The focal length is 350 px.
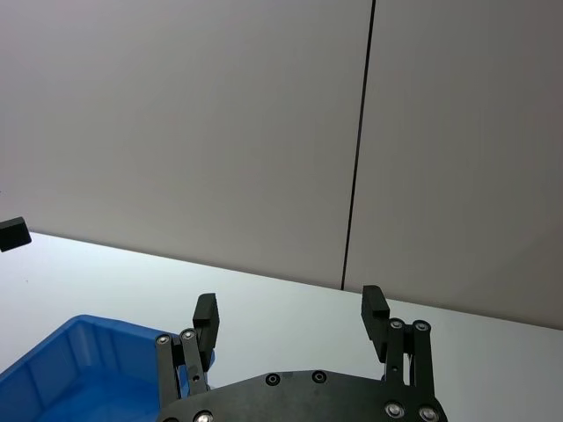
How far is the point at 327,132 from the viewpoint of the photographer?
49.6 centimetres

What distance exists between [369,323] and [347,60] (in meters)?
0.392

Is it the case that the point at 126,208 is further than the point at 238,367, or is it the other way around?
the point at 126,208

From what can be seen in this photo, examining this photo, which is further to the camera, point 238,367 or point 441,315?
point 441,315

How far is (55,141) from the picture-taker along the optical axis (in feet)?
2.115

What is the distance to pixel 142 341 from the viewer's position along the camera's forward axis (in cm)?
37.4

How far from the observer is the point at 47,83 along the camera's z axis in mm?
602

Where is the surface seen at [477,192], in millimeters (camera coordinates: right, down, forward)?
(266, -26, 464)

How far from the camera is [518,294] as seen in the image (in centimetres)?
49.8

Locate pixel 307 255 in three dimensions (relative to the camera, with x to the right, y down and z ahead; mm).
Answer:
(46, 74, 580)

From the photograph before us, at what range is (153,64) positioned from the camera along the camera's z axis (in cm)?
53.4

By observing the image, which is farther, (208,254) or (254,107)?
(208,254)

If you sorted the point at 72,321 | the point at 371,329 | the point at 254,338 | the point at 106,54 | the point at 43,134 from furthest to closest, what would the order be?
1. the point at 43,134
2. the point at 106,54
3. the point at 254,338
4. the point at 72,321
5. the point at 371,329

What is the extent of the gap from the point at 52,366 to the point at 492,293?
576 mm

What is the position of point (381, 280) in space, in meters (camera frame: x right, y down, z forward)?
(0.163, 0.112, 0.557)

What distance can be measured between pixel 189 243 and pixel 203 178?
134 mm

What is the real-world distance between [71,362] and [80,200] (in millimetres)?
387

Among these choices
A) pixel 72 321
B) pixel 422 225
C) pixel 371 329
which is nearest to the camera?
pixel 371 329

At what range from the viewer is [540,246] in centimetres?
46.4

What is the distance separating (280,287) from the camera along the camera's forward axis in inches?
22.71

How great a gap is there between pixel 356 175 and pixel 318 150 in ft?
0.216

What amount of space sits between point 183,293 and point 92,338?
17.3 centimetres

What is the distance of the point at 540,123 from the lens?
1.354 ft
